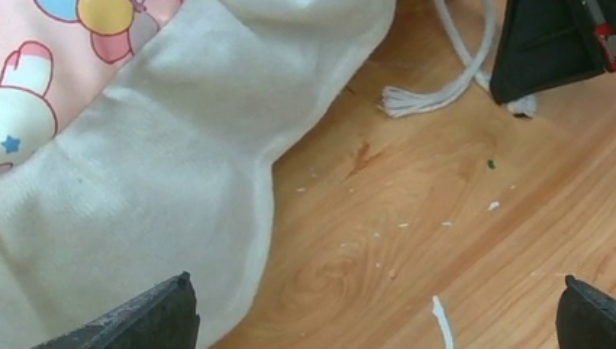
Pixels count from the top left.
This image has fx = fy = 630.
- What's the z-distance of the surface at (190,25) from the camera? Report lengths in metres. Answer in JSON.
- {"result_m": 0.195}
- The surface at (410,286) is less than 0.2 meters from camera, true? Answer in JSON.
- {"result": false}
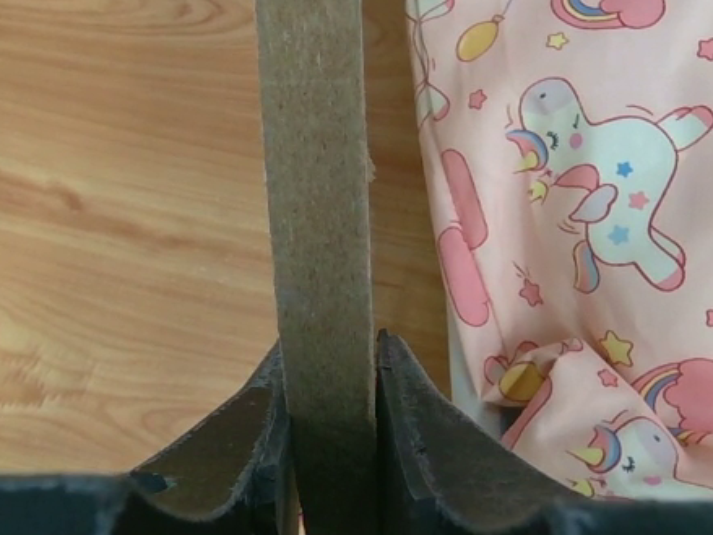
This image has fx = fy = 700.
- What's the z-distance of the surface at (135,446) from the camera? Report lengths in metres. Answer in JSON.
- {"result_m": 0.319}
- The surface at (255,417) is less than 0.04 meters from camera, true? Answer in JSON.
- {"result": false}
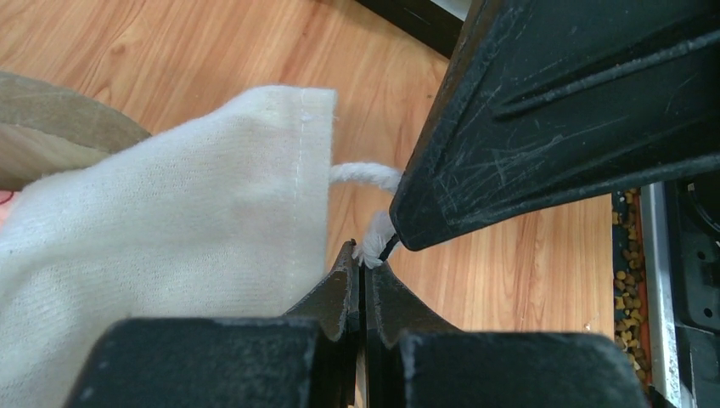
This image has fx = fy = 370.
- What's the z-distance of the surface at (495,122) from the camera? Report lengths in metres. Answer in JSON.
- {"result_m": 0.077}
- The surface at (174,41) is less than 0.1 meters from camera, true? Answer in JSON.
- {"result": false}
